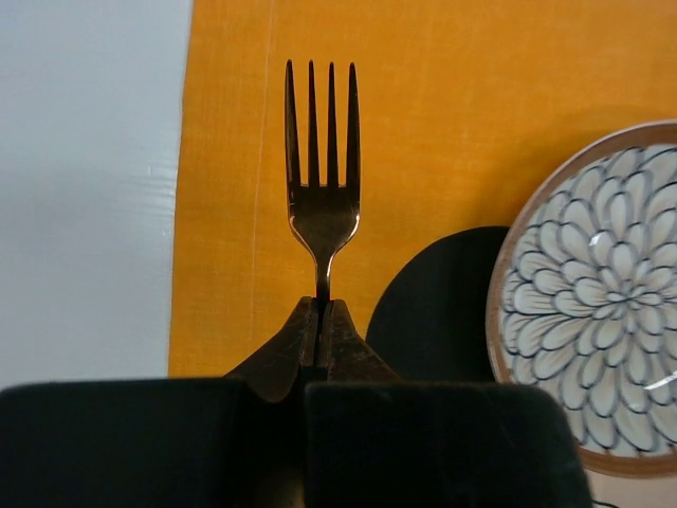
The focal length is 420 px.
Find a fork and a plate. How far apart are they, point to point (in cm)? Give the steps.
Fork: pixel (323, 211), depth ≈ 14.2 cm
Plate: pixel (582, 306), depth ≈ 25.5 cm
Difference in the image plane ≈ 16.3 cm
Depth difference = 25.5 - 14.2 = 11.3 cm
Total distance = sqrt(difference in the image plane^2 + depth difference^2) = sqrt(16.3^2 + 11.3^2) = 19.8 cm
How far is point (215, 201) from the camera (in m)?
0.240
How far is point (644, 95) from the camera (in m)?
0.248
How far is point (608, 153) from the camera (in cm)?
22.5
